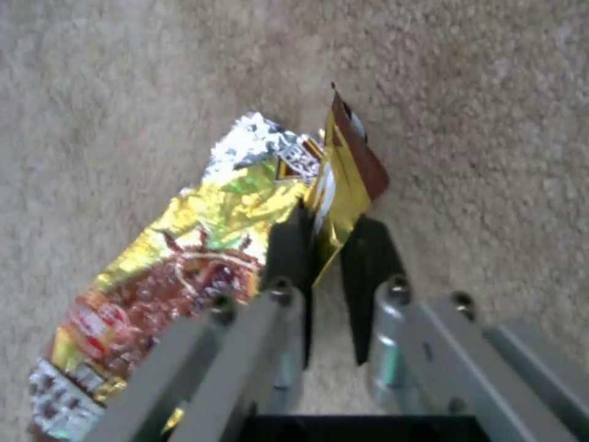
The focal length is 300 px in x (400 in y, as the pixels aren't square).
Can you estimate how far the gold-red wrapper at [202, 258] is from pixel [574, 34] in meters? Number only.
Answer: 0.165
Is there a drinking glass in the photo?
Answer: No, there is no drinking glass in view.
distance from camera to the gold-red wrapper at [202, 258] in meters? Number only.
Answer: 0.131
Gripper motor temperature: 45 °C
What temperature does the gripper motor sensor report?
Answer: The gripper motor temperature is 45 °C.
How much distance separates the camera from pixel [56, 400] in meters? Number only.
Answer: 0.134
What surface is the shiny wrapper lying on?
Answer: On a carpet
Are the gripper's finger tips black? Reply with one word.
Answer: Yes
